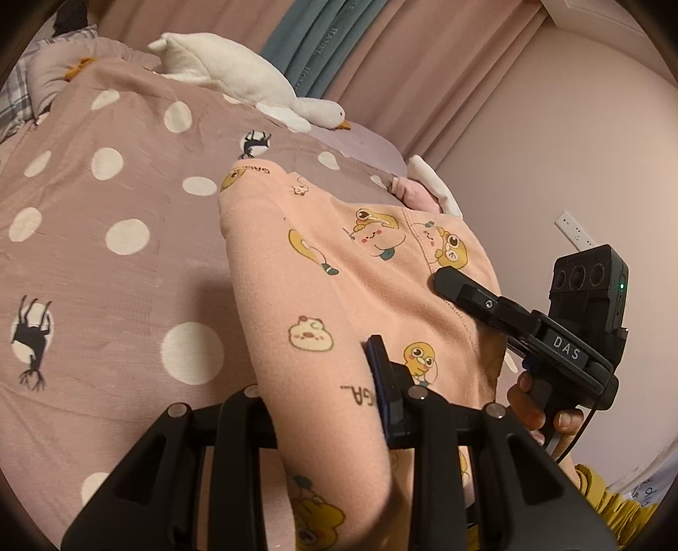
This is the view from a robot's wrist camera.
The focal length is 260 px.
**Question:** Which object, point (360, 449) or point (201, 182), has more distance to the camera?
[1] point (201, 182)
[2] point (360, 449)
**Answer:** [1] point (201, 182)

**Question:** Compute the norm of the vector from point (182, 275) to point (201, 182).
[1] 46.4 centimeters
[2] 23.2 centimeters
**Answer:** [2] 23.2 centimeters

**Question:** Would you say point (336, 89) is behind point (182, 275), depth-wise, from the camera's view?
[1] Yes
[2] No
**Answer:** [1] Yes

